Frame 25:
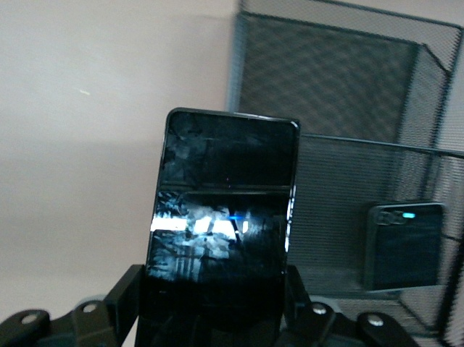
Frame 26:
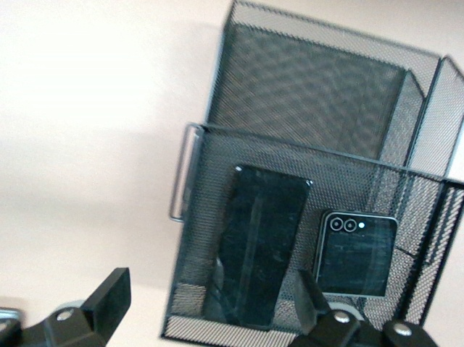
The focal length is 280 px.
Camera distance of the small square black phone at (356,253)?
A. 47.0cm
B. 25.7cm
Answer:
B. 25.7cm
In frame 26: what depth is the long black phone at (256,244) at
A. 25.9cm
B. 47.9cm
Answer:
A. 25.9cm
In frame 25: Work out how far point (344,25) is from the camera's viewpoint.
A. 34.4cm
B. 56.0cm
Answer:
A. 34.4cm
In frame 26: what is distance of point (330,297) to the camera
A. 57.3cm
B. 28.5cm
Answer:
B. 28.5cm
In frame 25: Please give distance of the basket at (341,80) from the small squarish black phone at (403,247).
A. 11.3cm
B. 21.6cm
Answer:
B. 21.6cm
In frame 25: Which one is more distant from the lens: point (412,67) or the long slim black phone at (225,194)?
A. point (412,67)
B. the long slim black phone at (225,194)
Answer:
A. point (412,67)
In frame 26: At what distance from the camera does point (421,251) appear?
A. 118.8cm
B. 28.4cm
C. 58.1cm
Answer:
B. 28.4cm
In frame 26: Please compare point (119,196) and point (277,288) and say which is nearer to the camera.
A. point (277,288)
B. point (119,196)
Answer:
A. point (277,288)
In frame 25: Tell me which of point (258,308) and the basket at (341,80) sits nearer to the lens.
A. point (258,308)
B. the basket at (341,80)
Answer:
A. point (258,308)
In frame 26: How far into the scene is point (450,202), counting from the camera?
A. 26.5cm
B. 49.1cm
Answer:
A. 26.5cm
